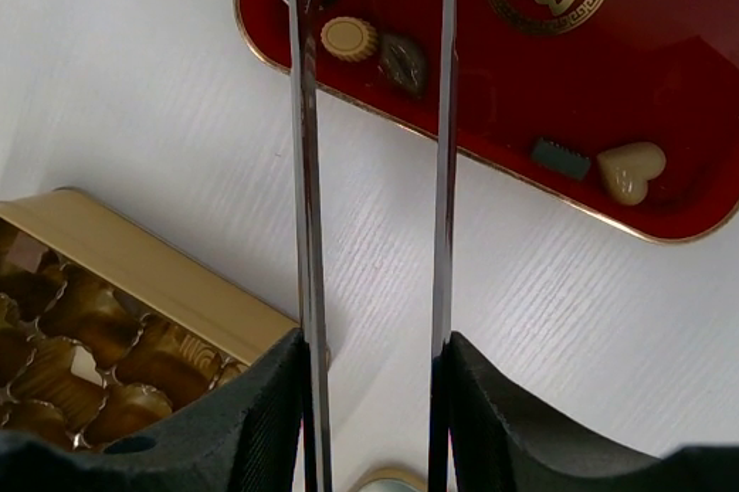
Query: Should the camera pan right to bring the cream heart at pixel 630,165 to the centre of the shot?
Result: Yes.
Query: If only the gripper can be moved, which way, left or right, should it go in the camera image to line up with the cream heart?
Result: Right.
Query: If I push the red tray at pixel 697,47 from its right side, will it move away from the centre or toward the centre of the photo?
Result: Toward the centre.
